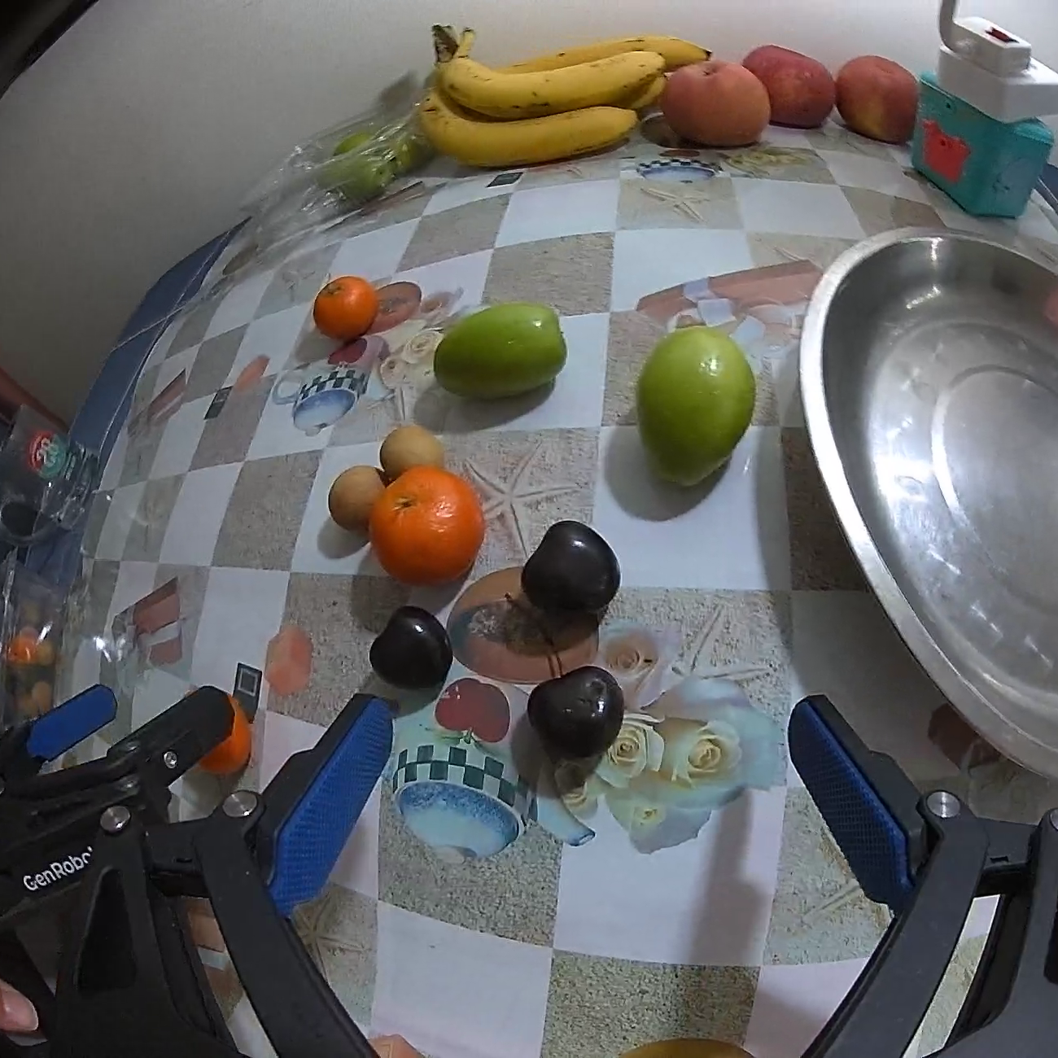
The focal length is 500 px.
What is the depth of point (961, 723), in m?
0.123
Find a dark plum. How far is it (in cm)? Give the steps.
Location: (574, 713)
Edges: (537, 732), (623, 698)
Apparent size = √((623 - 537)² + (732 - 698)²) = 92 px
True size ≈ 2.6 cm
Depth = focal length · true size / apparent size = 500 · 2.6 / 92 = 14.1 cm
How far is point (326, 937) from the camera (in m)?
0.137
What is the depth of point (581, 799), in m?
0.142
